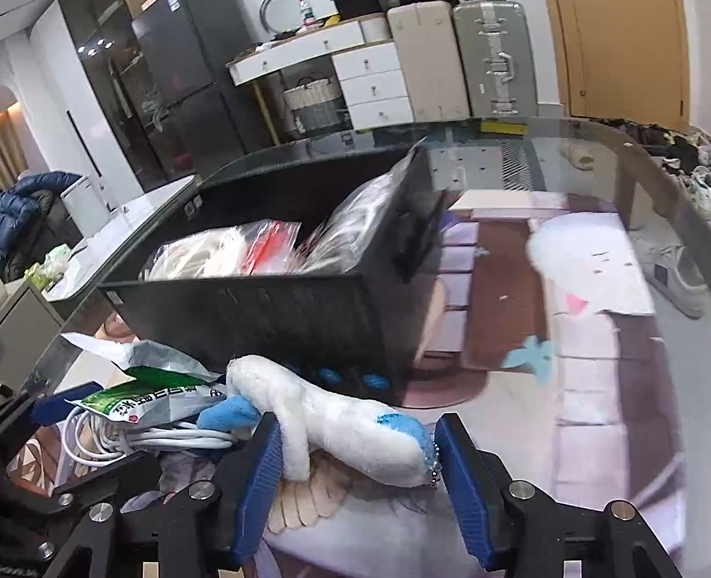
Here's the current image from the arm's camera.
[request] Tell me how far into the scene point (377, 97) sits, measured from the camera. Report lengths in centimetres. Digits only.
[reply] 173.0
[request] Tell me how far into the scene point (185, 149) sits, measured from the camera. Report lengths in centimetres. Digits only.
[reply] 233.7
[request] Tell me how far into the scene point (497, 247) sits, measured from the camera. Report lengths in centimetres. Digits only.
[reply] 22.4
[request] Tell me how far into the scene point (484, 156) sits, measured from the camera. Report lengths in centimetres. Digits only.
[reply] 37.9
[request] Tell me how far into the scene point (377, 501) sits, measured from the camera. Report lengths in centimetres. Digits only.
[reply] 12.1
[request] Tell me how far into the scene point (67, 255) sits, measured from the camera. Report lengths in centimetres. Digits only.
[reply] 98.8
